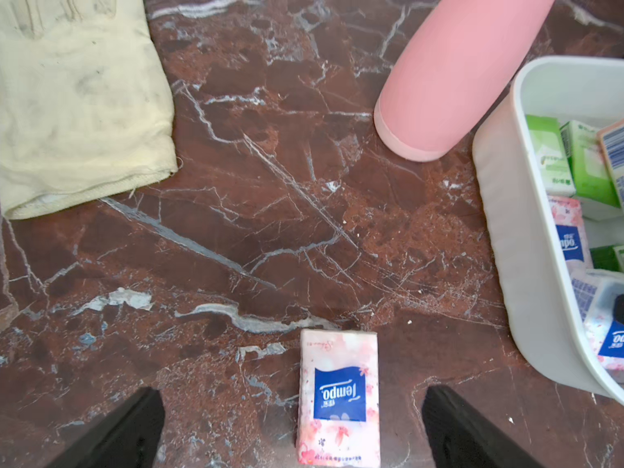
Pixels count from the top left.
**Question:** Which side of the beige glove at <82, 91> do I nudge, left or right, so it ends up farther from the middle of the image?
**Answer:** right

**Question:** In a mirror-image copy of the picture, is the beige glove at <82, 91> farther right than the pink spray bottle at <453, 70>?
**Answer:** yes

**Question:** If the pink spray bottle at <453, 70> stays put and the pink packet at <339, 373> is nudged so they separate, which way is the pink packet at <339, 373> nudged, right or left, as the camera sees it?
**Answer:** left

